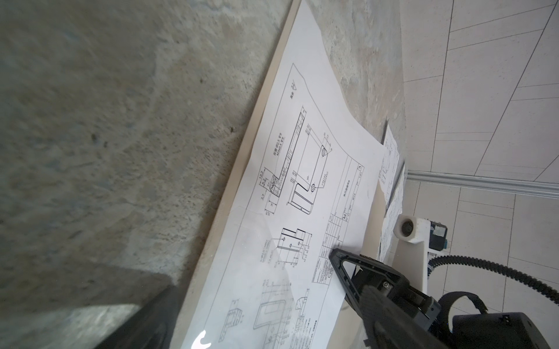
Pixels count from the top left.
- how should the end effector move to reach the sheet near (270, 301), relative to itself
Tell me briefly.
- Travel 0.0 inches right, 2.4 inches down and 1.6 inches forward.
